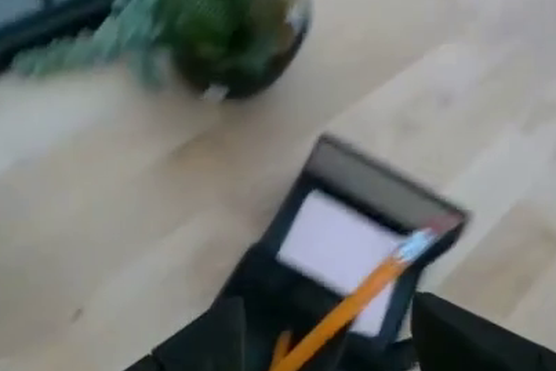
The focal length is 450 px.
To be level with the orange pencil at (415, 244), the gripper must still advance 5.7 cm.
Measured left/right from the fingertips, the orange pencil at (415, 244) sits 3.9 cm right.
